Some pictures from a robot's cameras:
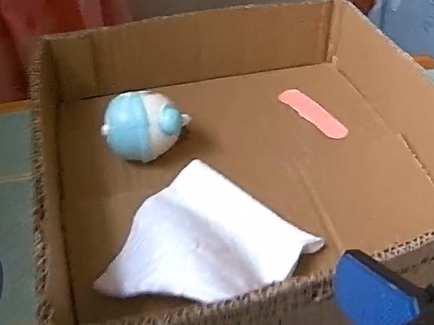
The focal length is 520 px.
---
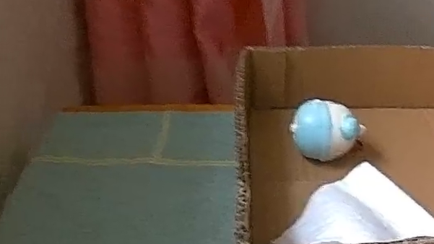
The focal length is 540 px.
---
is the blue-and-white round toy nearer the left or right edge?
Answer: right
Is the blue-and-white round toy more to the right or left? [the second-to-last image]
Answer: left
